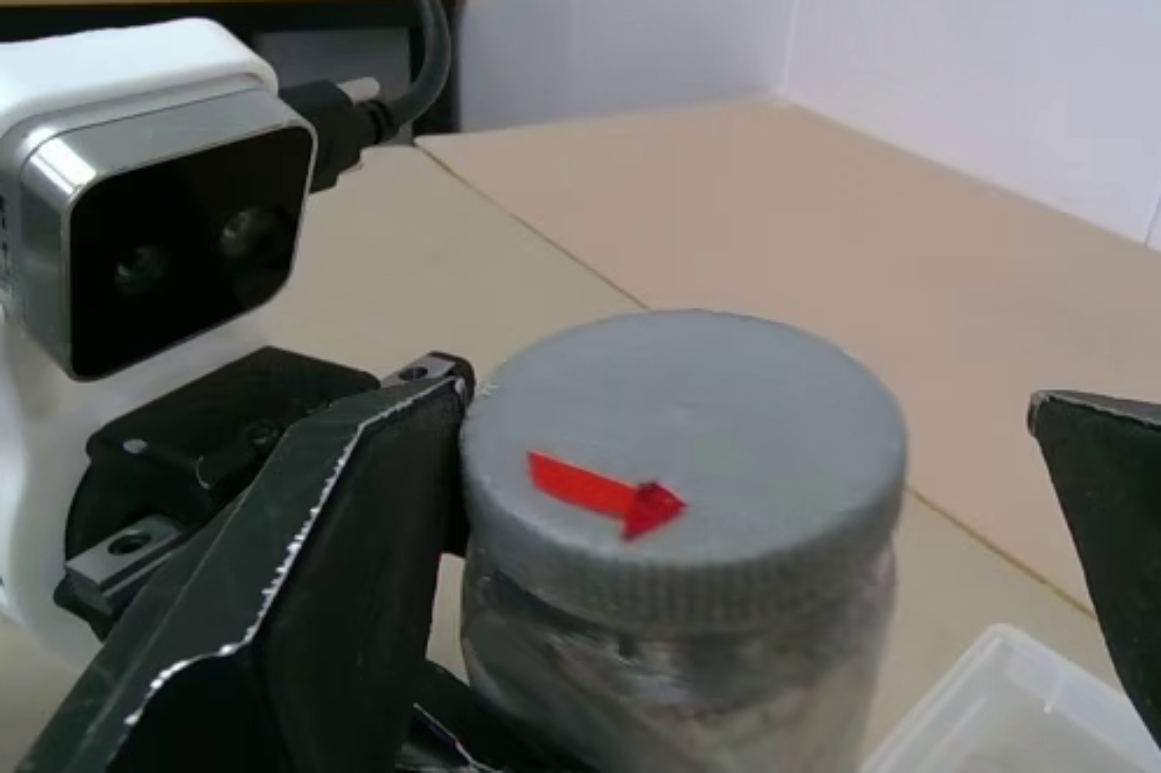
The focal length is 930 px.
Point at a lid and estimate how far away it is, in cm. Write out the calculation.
Position in the image: (683, 456)
Opposite edges: (466, 470), (902, 470)
Size in pixels = 902 - 466 = 436 px
Actual size ≈ 4.5 cm
Depth = focal length × actual size / size in pixels = 930 × 4.5 / 436 = 9.6 cm
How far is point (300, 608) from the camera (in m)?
0.061
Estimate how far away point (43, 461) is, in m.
0.146
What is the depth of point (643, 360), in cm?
11.1
